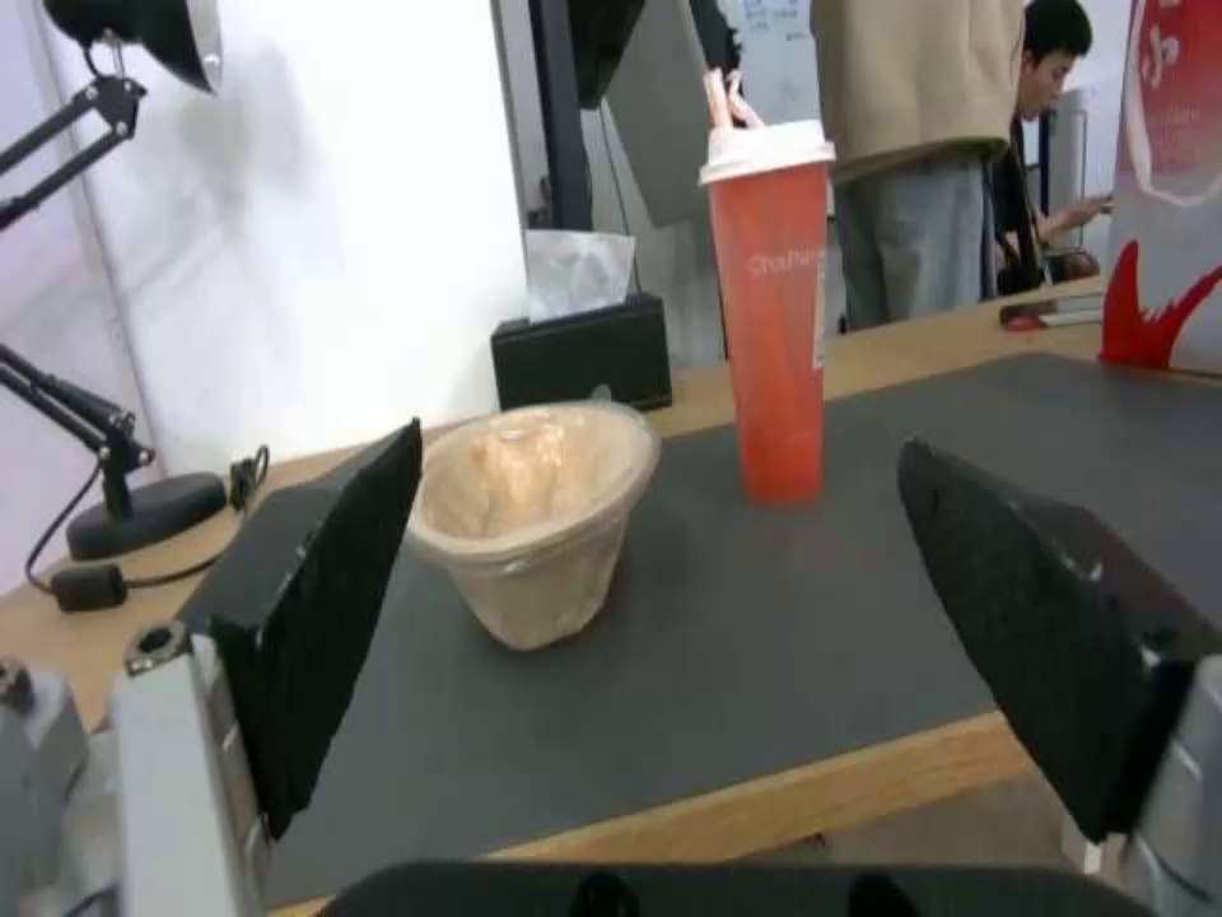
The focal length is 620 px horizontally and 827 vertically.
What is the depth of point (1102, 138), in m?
2.914
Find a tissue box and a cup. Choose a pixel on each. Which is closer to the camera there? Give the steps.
Tissue box: pixel (554, 361), depth ≈ 68.2 cm
Cup: pixel (765, 173), depth ≈ 37.3 cm
Depths: 37.3 < 68.2
Answer: cup
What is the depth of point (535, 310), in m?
0.721
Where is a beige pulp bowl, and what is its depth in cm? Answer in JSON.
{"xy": [528, 494], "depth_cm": 43.4}
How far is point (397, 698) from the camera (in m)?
0.327
